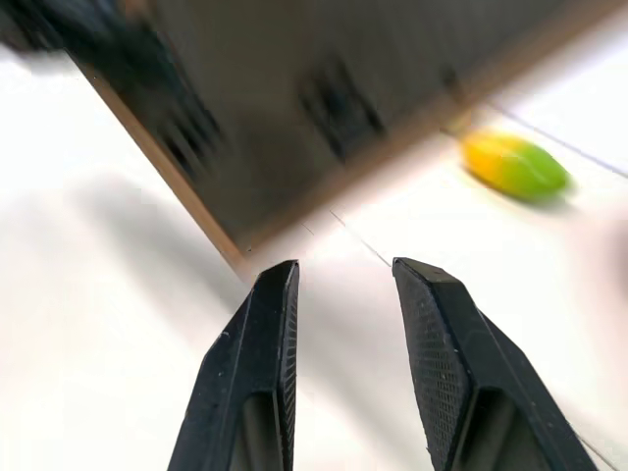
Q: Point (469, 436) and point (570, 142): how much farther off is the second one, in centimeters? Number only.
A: 35.8
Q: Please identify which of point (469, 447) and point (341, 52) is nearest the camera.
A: point (469, 447)
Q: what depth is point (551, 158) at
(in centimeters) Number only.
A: 33.9
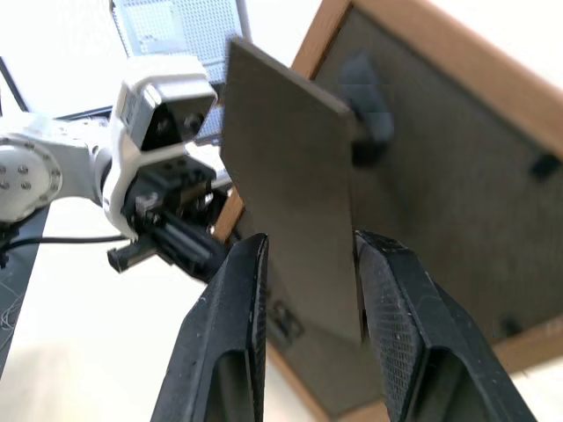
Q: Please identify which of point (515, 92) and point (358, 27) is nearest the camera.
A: point (515, 92)
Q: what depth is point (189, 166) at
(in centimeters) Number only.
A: 20.8
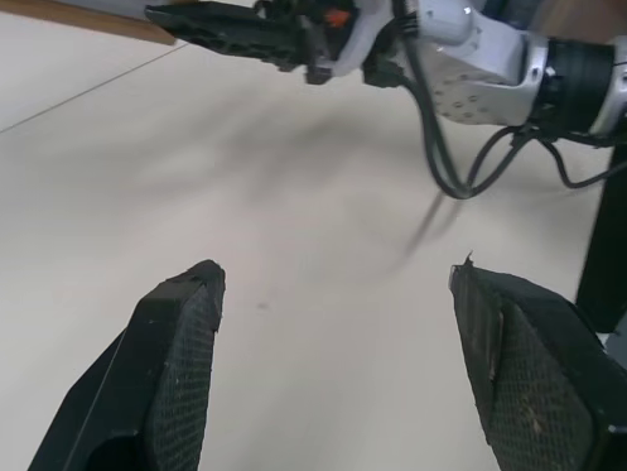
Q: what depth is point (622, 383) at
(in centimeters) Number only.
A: 6.2
